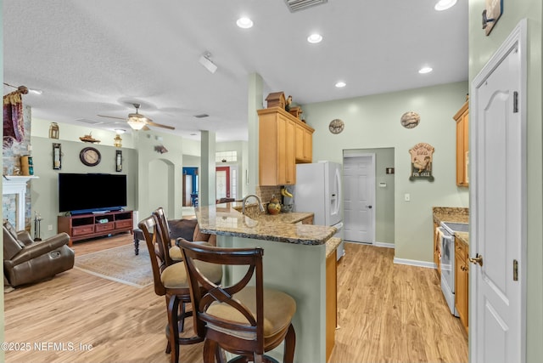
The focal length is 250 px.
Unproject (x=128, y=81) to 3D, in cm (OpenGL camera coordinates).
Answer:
(-214, 150, -376)

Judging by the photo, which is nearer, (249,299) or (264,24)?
(249,299)

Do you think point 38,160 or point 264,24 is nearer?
point 264,24

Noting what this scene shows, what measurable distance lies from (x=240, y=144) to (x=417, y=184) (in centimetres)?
643

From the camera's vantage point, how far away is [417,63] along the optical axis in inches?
128

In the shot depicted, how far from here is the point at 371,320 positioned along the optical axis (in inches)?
98.4

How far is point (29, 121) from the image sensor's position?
16.1 feet

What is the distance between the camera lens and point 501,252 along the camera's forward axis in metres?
1.19

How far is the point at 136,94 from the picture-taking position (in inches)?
172

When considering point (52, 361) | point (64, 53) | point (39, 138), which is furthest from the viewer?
point (39, 138)

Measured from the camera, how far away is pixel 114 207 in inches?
258

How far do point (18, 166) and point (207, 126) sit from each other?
12.7ft

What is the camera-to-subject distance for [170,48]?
289 cm

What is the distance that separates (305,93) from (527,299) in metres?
3.91

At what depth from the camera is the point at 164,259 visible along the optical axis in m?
2.04

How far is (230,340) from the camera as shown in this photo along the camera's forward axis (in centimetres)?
122

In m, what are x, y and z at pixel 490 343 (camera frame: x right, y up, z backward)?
(1.15, -0.85, -1.32)

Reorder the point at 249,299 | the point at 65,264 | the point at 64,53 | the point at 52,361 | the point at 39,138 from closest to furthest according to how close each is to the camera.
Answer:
1. the point at 249,299
2. the point at 52,361
3. the point at 64,53
4. the point at 65,264
5. the point at 39,138

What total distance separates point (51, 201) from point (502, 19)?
7.56 meters

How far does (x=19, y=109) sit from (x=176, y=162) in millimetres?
4363

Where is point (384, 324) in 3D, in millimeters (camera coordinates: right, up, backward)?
(1100, -1384, -2441)

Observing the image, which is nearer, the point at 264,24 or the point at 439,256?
the point at 264,24

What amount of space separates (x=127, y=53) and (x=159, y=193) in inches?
216
